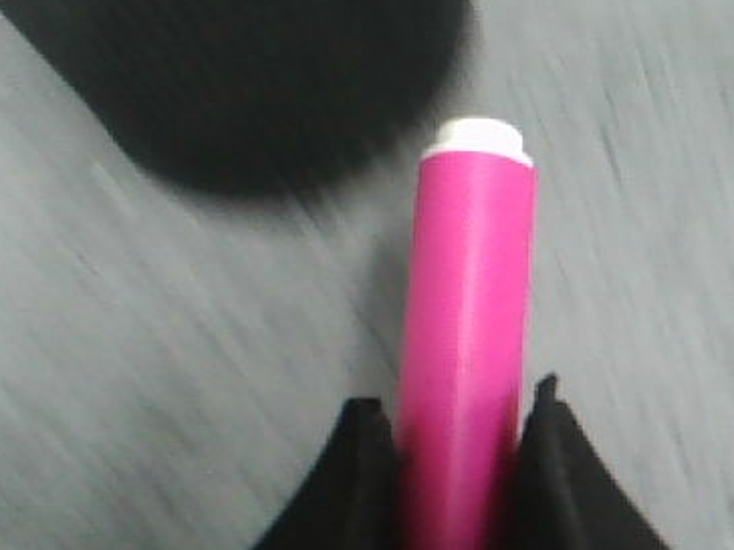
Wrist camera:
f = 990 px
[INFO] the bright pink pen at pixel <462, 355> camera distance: 4.5 in
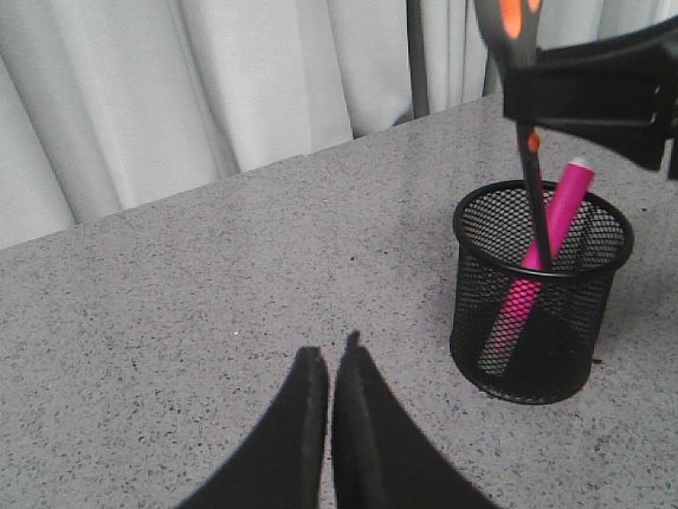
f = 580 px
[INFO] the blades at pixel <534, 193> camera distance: 11.3 in
